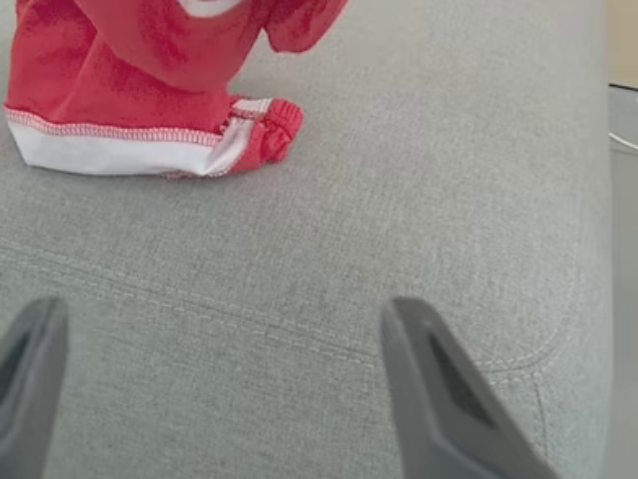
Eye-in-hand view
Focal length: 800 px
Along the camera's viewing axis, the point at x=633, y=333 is 0.920 meters out.
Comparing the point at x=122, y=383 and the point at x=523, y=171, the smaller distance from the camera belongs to the point at x=122, y=383.
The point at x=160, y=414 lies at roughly 0.371 meters from the camera.
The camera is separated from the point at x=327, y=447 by 0.362 meters.
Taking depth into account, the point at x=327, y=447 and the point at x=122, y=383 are 0.103 meters apart.
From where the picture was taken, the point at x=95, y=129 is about 0.380 meters away.
